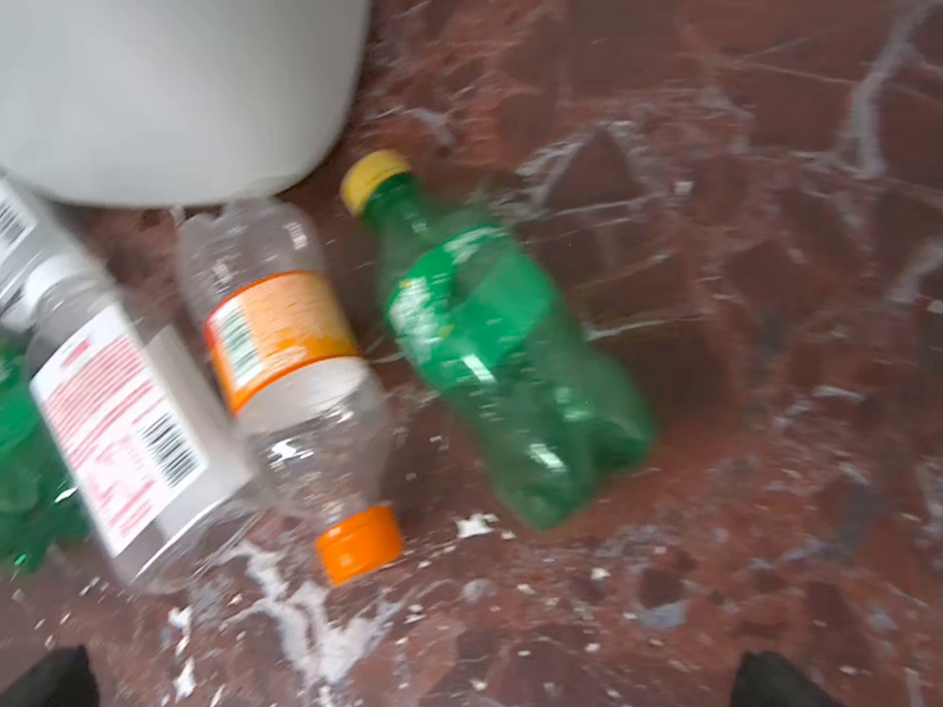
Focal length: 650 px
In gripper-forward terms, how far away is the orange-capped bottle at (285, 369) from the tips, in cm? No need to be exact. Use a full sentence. To be level with the orange-capped bottle at (285, 369), the gripper must still advance 15 centimeters.
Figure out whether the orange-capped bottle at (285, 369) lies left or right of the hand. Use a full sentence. Relative to my fingers, the orange-capped bottle at (285, 369) is on my left.
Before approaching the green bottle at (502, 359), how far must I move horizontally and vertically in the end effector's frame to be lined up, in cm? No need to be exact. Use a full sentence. The in-plane displacement from the gripper axis to the green bottle at (502, 359) amounts to 4 centimeters right and 3 centimeters down.
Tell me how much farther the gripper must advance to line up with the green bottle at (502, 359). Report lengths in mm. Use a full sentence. To be level with the green bottle at (502, 359), the gripper must still advance 139 millimeters.
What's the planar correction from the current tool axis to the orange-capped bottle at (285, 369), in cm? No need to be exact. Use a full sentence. The alignment correction needed for the orange-capped bottle at (285, 369) in the gripper frame is 4 centimeters left and 4 centimeters down.
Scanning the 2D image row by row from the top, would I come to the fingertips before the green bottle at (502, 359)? No.
